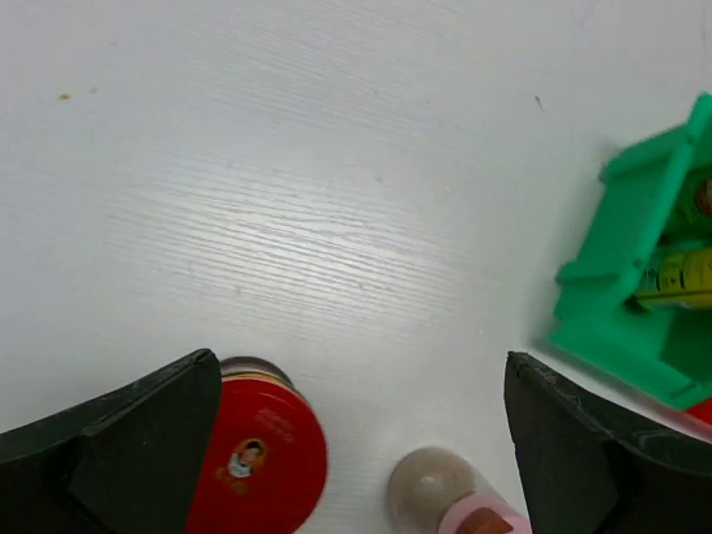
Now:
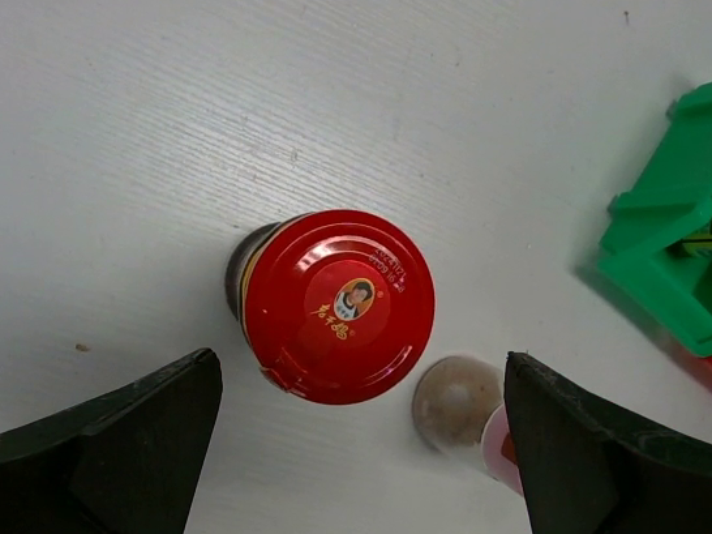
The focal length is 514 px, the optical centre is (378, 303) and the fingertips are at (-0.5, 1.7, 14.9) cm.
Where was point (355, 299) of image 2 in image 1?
[249, 458]
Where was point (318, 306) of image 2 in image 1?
[215, 469]
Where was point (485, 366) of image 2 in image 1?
[455, 455]
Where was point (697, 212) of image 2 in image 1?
[622, 279]
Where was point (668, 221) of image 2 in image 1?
[606, 286]
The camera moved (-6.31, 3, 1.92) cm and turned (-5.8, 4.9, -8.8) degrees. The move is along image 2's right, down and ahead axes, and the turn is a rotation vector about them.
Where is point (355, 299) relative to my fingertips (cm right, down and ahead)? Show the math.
Match in image 1: (249, 458)
Lens distortion: small
With the camera's turn undone = (249, 458) rotated by (5.8, -4.9, 8.8) degrees = (186, 382)
Disparity in x = 186 - 355 = -169 px
Pixels from centre = 186 - 378 = -192 px
Depth = (focal length · move right - pixels from centre · move ahead) / disparity = (514 · (-6.31) - (-192) · 1.92) / (-169) = (-3243.34 - (-368.64)) / (-169) = -2874.7 / (-169) = 17.0 cm
Right of the camera = (x - centre x) · depth / focal length = (355 - 378) · 17.0 / 514 = -0.8 cm
Down from the camera = (y - centre y) · depth / focal length = (299 - 303) · 17.0 / 514 = -0.1 cm
Offset = (right, down, depth) - fingertips = (-0.8, -0.1, 17.0) - (-0.5, 1.7, 14.9) = (-0.3, -1.8, 2.1) cm
Would the fingertips close on that exact spot? no
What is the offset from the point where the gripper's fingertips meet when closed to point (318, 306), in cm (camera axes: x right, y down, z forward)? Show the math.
Match in image 1: (215, 469)
Lens distortion: small
With the camera's turn undone = (215, 469) rotated by (5.8, -4.9, 8.8) degrees = (150, 388)
Disparity in x = 150 - 318 = -168 px
Pixels from centre = 150 - 378 = -228 px
Depth = (focal length · move right - pixels from centre · move ahead) / disparity = (514 · (-6.31) - (-228) · 1.92) / (-168) = (-3243.34 - (-437.76)) / (-168) = -2805.58 / (-168) = 16.7 cm
Right of the camera = (x - centre x) · depth / focal length = (318 - 378) · 16.7 / 514 = -1.9 cm
Down from the camera = (y - centre y) · depth / focal length = (306 - 303) · 16.7 / 514 = 0.1 cm
Offset = (right, down, depth) - fingertips = (-1.9, 0.1, 16.7) - (-0.5, 1.7, 14.9) = (-1.4, -1.6, 1.8) cm
Would the fingertips close on that exact spot? no
